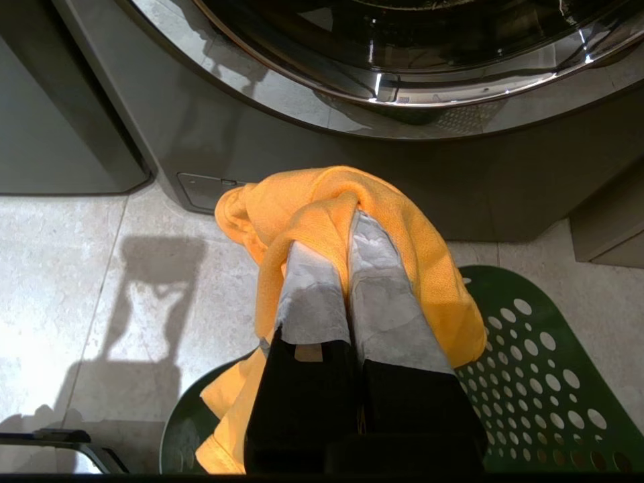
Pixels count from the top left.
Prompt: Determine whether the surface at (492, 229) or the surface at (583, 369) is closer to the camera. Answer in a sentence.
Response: The surface at (583, 369) sits closer.

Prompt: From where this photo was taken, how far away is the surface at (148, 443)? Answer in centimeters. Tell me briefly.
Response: Close to 62.6 cm.

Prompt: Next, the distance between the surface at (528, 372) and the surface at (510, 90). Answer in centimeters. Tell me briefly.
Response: Close to 30.1 cm.

